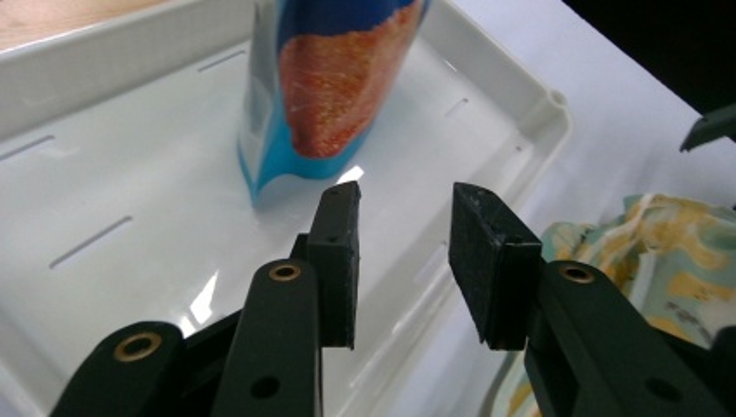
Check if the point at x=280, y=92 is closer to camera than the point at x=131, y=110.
Yes

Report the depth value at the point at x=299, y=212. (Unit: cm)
20.3 cm

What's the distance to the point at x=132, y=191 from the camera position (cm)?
17.8 cm

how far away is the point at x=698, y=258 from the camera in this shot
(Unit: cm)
19.2 cm

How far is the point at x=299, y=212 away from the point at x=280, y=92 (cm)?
7.2 cm

